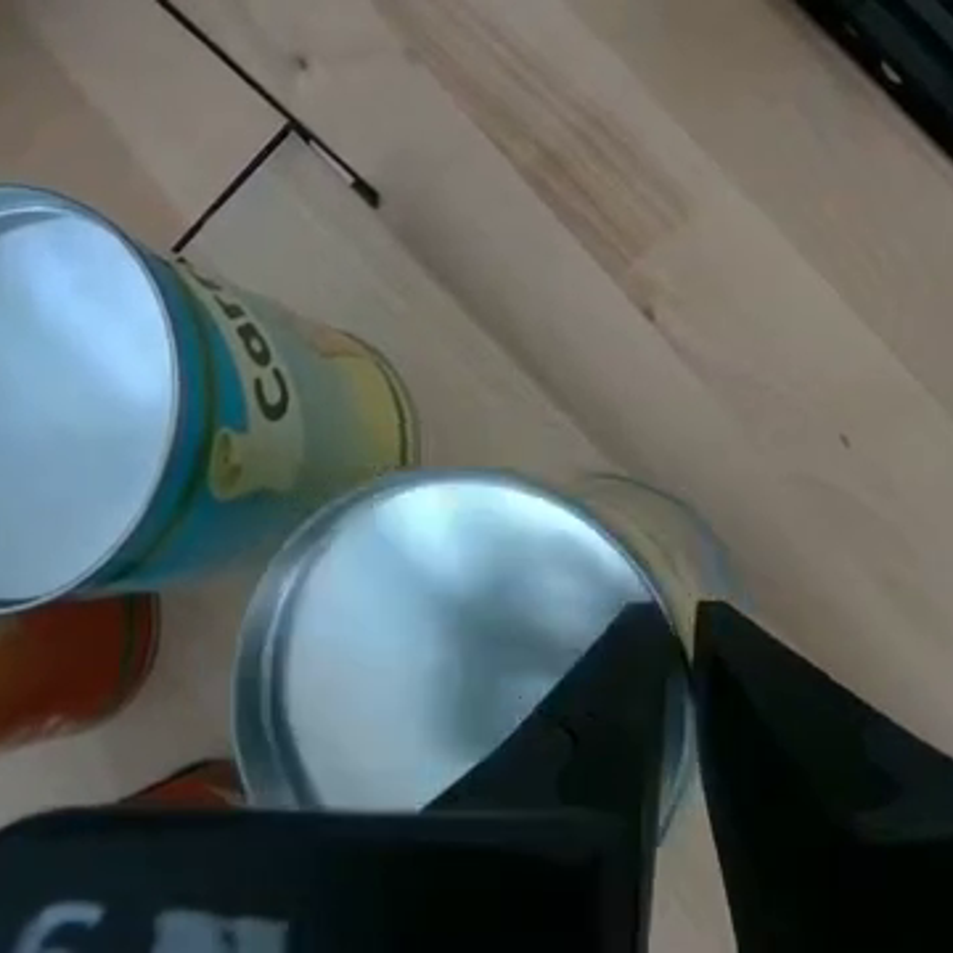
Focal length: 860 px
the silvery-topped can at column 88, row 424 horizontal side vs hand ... left
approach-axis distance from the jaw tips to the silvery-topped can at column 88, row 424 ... 1.3 inches
